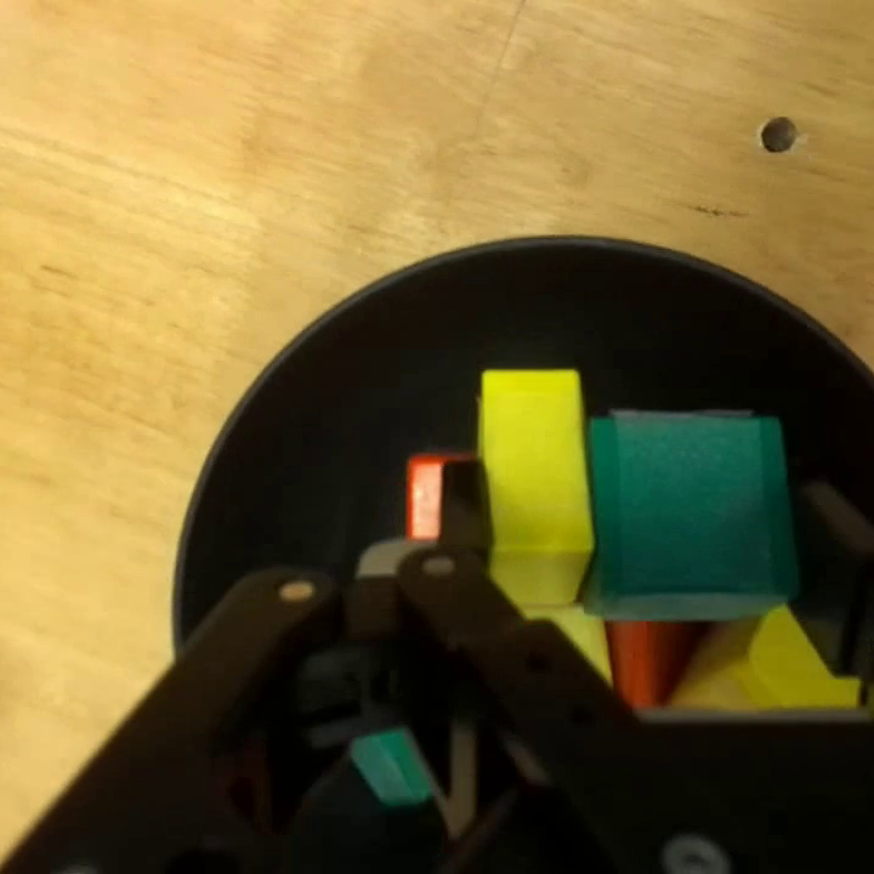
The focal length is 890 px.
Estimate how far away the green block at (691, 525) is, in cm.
16.1
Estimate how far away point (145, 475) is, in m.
0.27
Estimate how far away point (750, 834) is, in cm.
7.1
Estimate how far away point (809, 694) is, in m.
0.19
